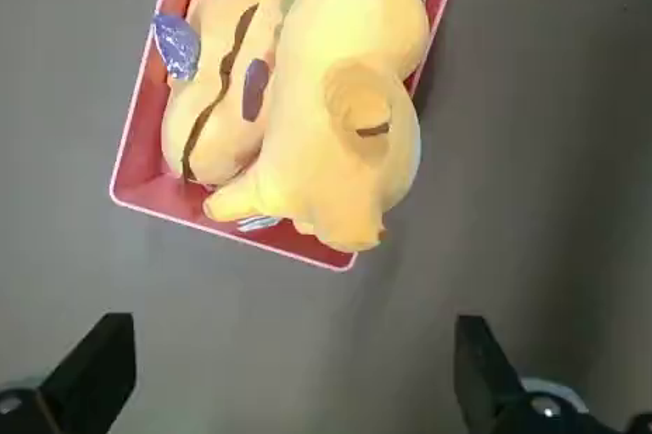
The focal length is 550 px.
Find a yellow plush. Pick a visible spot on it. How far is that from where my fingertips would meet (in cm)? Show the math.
Where the fingertips would meet: pixel (298, 323), depth ~ 15.6 cm
Yellow plush: pixel (335, 163), depth ~ 39.4 cm
Forward = object depth - fingertip depth = 39.4 - 15.6 = 23.8 cm
Right of the fingertips ~ 1.4 cm
Down from the fingertips ~ -3.9 cm
Distance = sqrt(forward**2 + right**2 + down**2) = sqrt(23.8**2 + 1.4**2 + (-3.9)**2) = 24.2 cm
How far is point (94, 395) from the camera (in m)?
0.118
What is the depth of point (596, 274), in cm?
63.2
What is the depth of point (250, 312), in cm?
63.8
